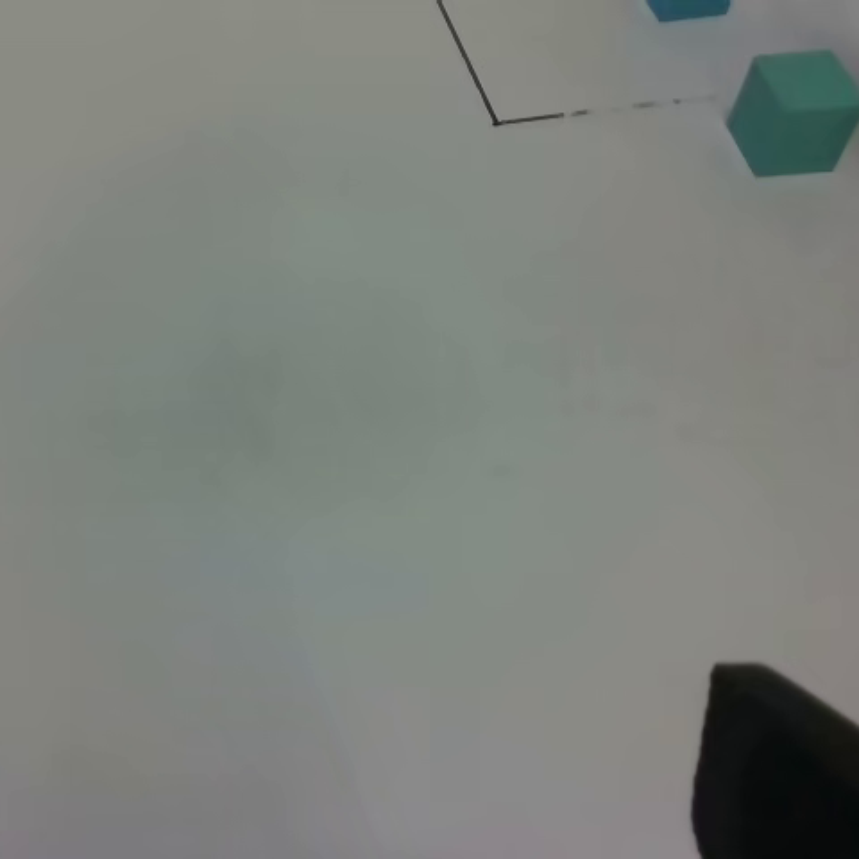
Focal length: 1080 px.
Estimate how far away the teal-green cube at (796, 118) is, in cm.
50.3
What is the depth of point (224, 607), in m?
0.379
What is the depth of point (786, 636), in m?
0.388
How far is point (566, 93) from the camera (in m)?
0.560
